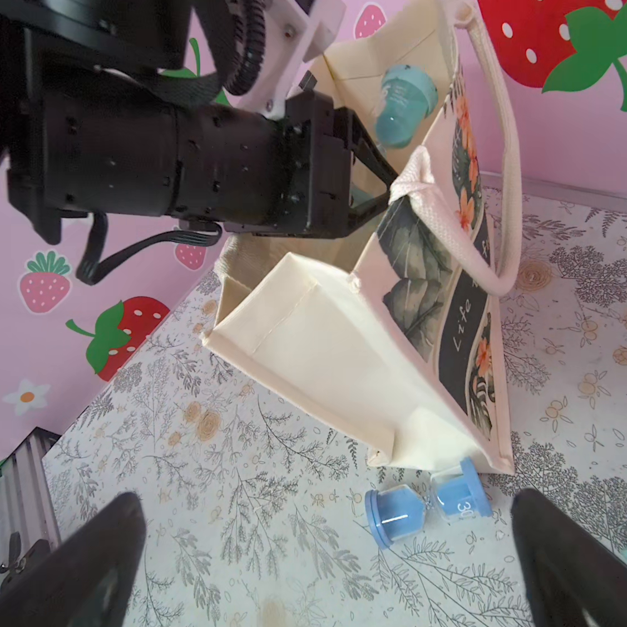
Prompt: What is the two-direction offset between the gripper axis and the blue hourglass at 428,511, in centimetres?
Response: Right by 9.2 centimeters; down by 22.1 centimeters.

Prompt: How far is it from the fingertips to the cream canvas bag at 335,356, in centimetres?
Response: 16.1 centimeters.

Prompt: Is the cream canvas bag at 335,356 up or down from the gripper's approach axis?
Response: Down.

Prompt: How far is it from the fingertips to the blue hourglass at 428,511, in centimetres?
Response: 29.0 centimeters.

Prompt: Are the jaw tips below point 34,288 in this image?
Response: Yes.

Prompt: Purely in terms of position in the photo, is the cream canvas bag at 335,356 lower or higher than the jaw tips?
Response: Higher.

